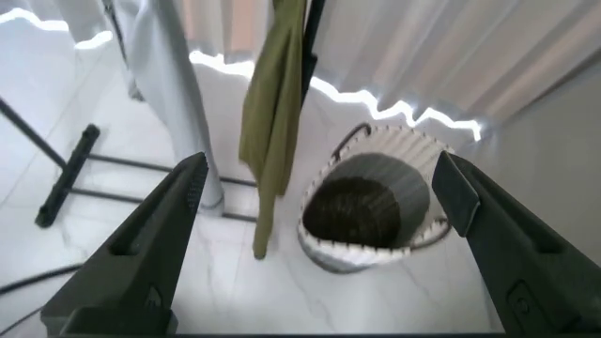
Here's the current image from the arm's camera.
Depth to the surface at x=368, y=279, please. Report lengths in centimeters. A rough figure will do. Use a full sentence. From where the picture was taken, the surface at x=368, y=279 is about 113 cm away.
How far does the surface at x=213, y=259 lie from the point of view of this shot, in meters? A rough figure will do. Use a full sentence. From the viewpoint of this photo, the surface at x=213, y=259 is 1.06 m away.
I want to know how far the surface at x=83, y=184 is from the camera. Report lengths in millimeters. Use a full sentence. Looking through the camera, the surface at x=83, y=184 is about 1084 mm away.
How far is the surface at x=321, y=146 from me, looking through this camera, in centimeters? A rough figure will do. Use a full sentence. In camera coordinates, the surface at x=321, y=146 has a depth of 137 cm.
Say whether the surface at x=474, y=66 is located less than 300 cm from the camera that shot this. Yes
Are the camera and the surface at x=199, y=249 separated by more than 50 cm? Yes
